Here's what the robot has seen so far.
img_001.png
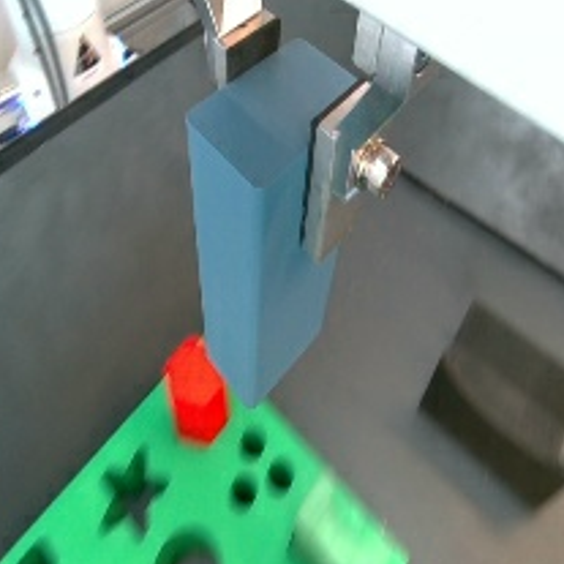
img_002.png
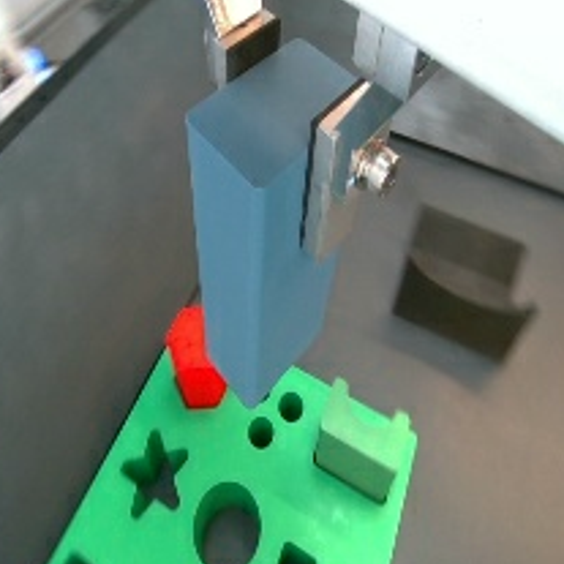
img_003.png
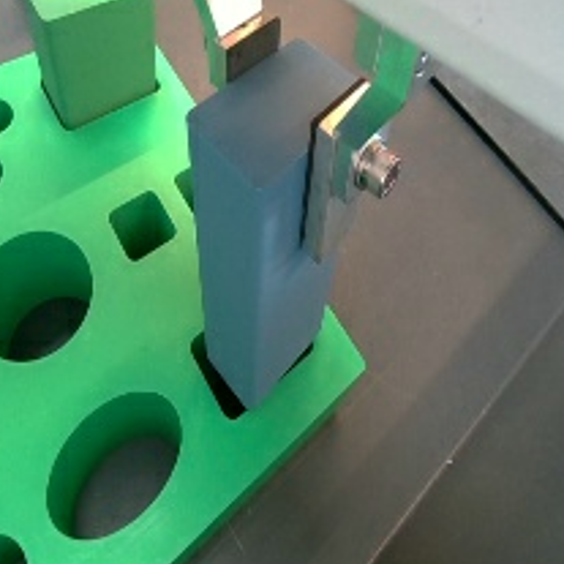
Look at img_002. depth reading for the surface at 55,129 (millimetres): 392
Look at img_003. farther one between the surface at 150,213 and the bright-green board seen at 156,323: surface at 150,213
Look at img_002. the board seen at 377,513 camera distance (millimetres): 335
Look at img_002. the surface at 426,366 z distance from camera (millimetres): 454
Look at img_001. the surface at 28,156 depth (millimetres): 366
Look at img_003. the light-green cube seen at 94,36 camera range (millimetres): 210
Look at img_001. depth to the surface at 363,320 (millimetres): 493
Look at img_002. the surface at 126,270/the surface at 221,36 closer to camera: surface at 221,36
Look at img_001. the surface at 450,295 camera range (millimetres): 514
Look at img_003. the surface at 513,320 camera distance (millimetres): 307
